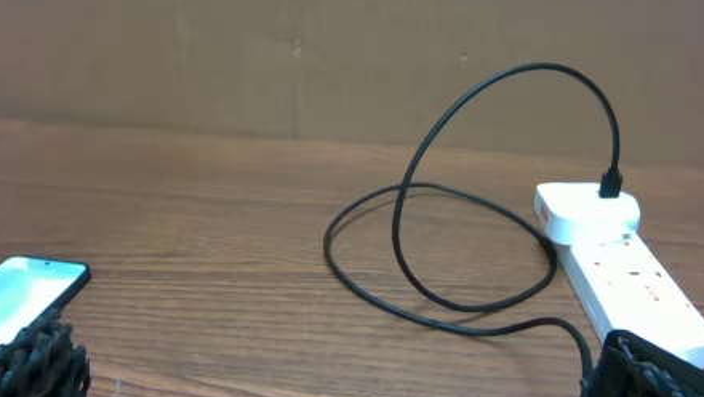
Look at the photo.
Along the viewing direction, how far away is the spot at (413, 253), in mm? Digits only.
437
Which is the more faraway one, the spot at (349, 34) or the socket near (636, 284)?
spot at (349, 34)
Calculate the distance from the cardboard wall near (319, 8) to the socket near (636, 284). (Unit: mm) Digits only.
416
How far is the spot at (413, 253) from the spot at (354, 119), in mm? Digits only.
245
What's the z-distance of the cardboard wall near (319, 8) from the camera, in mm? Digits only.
572
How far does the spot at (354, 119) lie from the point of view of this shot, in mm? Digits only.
630
